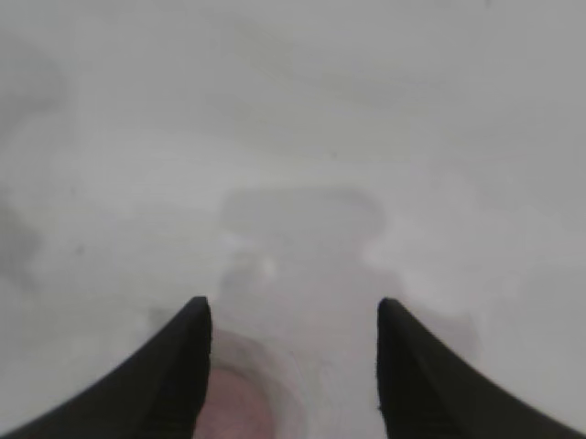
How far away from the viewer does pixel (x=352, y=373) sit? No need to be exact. Roughly 24 cm from the viewpoint.
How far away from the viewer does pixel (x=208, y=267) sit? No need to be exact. Roughly 24 cm from the viewpoint.
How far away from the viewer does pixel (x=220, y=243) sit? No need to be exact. Roughly 24 cm from the viewpoint.
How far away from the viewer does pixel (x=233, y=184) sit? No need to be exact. Roughly 24 cm from the viewpoint.
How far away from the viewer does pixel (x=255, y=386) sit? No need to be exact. Roughly 24 cm from the viewpoint.
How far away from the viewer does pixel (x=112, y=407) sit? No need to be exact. Roughly 7 cm from the viewpoint.
